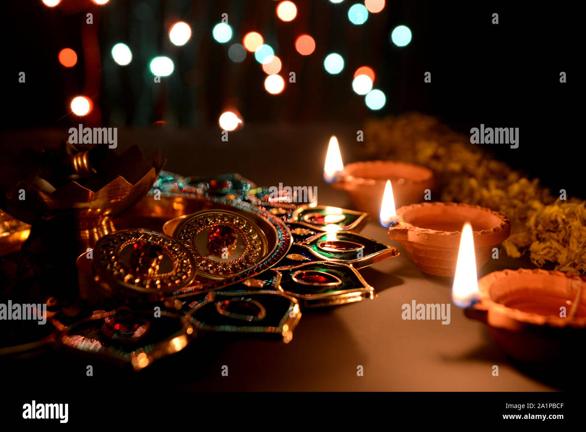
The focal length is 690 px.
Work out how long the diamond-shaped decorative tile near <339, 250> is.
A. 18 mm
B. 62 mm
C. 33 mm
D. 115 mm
B
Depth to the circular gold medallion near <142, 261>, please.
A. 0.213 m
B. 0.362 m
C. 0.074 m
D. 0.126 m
B
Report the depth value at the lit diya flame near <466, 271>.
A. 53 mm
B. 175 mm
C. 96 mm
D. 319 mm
D
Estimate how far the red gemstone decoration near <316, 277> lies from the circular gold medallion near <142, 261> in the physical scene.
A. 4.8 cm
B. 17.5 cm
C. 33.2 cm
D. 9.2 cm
D
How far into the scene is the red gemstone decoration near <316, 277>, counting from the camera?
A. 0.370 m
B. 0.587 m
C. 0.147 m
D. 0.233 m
A
